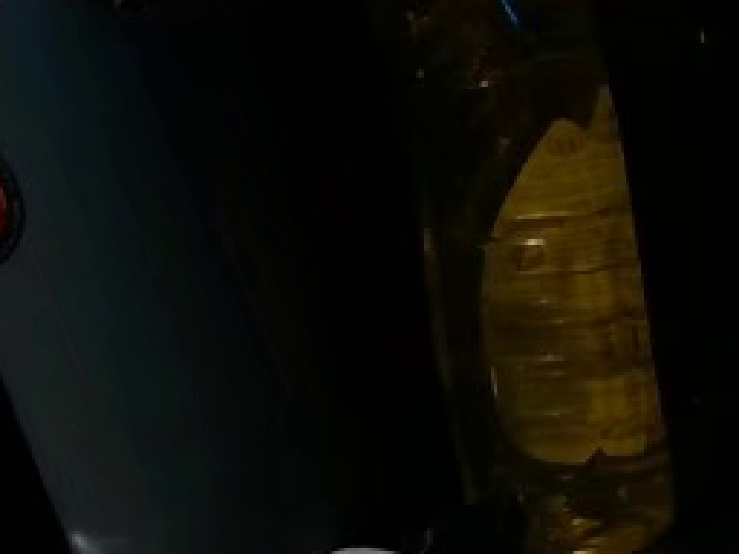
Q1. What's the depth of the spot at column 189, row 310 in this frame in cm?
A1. 40.5 centimeters

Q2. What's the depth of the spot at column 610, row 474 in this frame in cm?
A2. 40.3 centimeters

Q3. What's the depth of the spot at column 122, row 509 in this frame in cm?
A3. 42.2 centimeters

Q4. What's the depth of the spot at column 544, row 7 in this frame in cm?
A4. 36.7 centimeters

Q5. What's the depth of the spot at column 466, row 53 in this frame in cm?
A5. 38.2 centimeters

